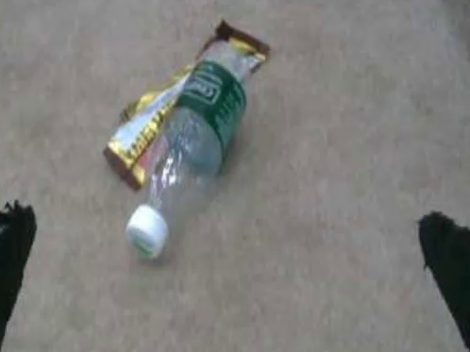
- Tell me the width of the bottle seen at (191, 147) in the real world.
- approximately 0.056 m
- What distance is there between the wrapper seen at (141, 137) and the bottle seen at (191, 147)?
- approximately 0.081 m
- Determine whether the bottle seen at (191, 147) or the wrapper seen at (141, 137) is closer to the camera.
- the bottle
